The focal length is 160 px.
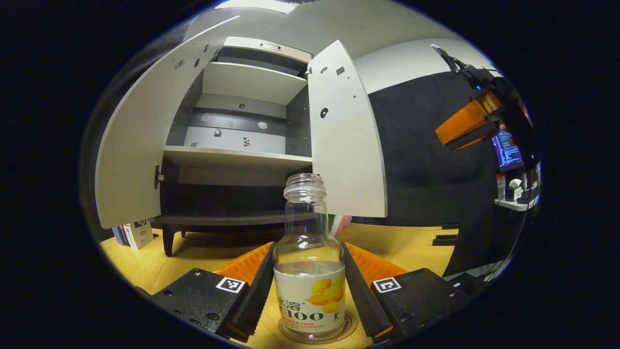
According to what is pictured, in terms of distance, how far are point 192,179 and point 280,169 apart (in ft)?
1.25

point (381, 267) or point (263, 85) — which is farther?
point (263, 85)

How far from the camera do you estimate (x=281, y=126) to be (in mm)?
748

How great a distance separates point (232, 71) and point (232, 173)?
511 millimetres

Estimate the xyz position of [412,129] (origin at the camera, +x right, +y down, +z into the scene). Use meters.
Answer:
(0.743, -0.391, 0.891)

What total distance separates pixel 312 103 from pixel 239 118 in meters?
0.36

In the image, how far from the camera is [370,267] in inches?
3.55

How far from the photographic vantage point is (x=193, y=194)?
494 mm

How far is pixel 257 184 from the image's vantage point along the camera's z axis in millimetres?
631

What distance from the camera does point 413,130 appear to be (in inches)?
35.21

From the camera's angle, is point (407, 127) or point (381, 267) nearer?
point (381, 267)

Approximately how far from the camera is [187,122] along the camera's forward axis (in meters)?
0.47

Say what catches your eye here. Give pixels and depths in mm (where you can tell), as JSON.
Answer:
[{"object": "bottle", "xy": [310, 291], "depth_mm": 83}, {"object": "cabinet", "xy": [242, 155], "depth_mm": 398}, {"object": "box", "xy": [130, 233]}]

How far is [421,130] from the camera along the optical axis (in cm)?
91.2

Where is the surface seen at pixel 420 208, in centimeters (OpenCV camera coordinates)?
(67.6, 21.6, 74.9)

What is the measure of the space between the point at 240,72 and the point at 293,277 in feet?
2.50

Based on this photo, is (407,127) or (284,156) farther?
(407,127)

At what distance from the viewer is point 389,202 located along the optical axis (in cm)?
72.9
